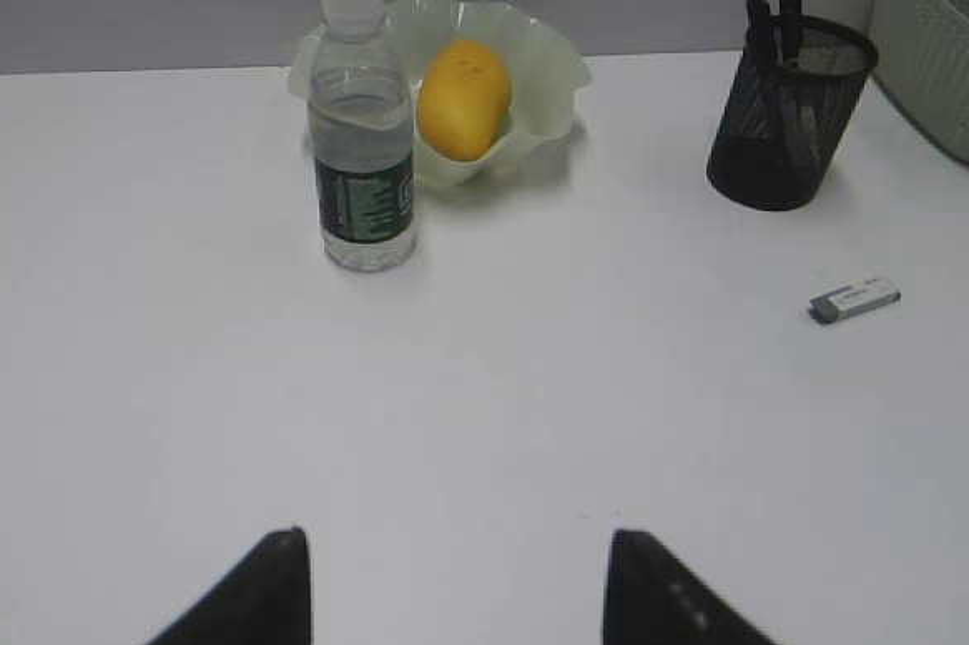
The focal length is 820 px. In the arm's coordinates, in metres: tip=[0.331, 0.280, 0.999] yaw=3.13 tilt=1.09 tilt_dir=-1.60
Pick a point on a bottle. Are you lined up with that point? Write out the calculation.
Bottle: at (363, 167)
Going straight down, the gripper lands: below the picture
Error right in the picture ≈ -0.040 m
Error up in the picture ≈ 0.329 m
Picture right, in the arm's axes = (cos(yaw), sin(yaw)) = (cos(3.13), sin(3.13)) = (-1.000, 0.012)
Picture up, in the arm's axes = (-sin(yaw), cos(yaw)) = (-0.012, -1.000)
Move = error right * picture right + error up * picture up = -0.040 * (-1.000, 0.012) + 0.329 * (-0.012, -1.000) = (0.036, -0.329) m
Target = tip + move = (0.331, 0.280) + (0.036, -0.329) = (0.367, -0.049) m
Distance to move = sqrt(0.036^2 + (-0.329)^2) = 0.331 m
Lined up (within 0.02 m)? 0.331 >= 0.02, so no
